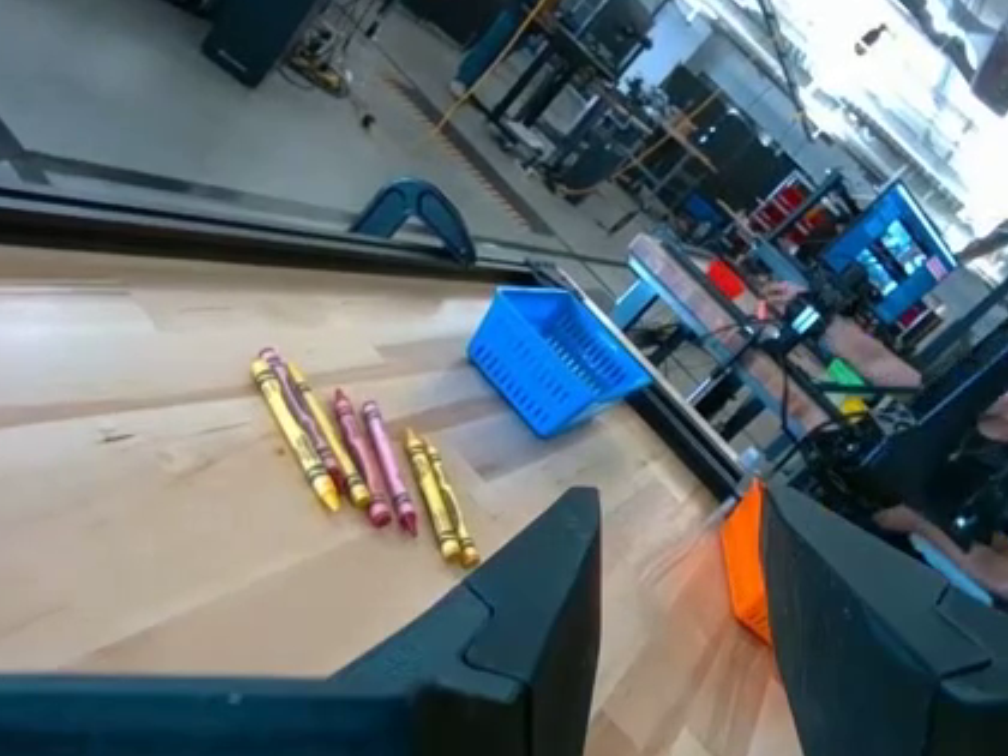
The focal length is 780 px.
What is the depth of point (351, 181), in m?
3.154
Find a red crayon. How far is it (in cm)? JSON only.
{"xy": [351, 435], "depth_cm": 39.3}
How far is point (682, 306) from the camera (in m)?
1.774
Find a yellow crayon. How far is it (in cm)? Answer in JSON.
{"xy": [265, 375], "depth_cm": 37.9}
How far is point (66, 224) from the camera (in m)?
0.346
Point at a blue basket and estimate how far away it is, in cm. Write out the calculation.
Pixel: (548, 354)
Endpoints: (495, 293), (598, 410)
Apparent size = √((598 − 495)² + (410 − 293)²) = 156 px
Actual size ≈ 11.0 cm
Depth = focal length × actual size ÷ apparent size = 780 × 11.0 ÷ 156 = 55.0 cm
